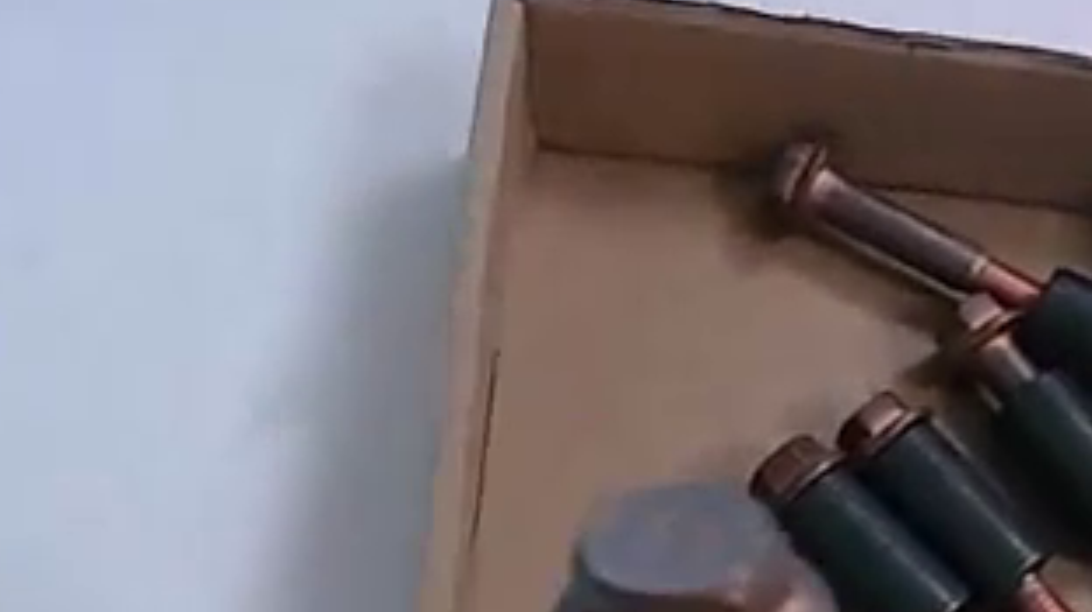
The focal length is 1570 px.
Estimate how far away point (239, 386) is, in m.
0.296
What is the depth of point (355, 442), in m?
0.292
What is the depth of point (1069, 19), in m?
0.350
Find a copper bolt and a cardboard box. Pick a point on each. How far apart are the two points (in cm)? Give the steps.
Copper bolt: pixel (810, 190), depth ≈ 31.7 cm
Cardboard box: pixel (645, 337), depth ≈ 30.7 cm
Offset across the image ≈ 4.5 cm
Depth offset = 31.7 - 30.7 = 1.0 cm
Straight-line distance = √(offset across the image² + depth offset²) = √(4.5² + 1.0²) = 4.6 cm
